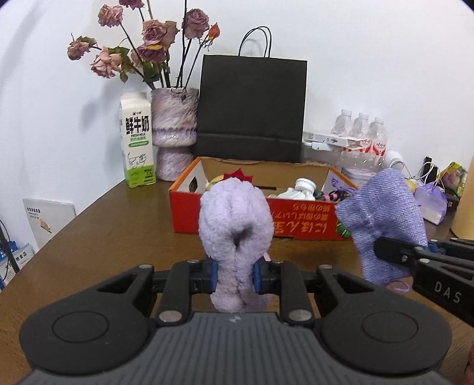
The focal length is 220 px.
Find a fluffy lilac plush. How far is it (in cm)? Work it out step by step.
Location: (235, 228)
Edges: (202, 245), (270, 245)
Apparent size = 270 - 202 = 68 px
True size ≈ 3.7 cm
Distance = focal length * true size / apparent size = 220 * 3.7 / 68 = 12.0 cm
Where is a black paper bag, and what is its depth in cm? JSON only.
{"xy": [252, 106], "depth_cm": 48.9}
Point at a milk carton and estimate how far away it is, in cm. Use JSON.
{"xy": [137, 139], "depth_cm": 47.9}
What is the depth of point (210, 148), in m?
0.528
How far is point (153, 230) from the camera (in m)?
0.348
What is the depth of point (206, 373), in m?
0.038
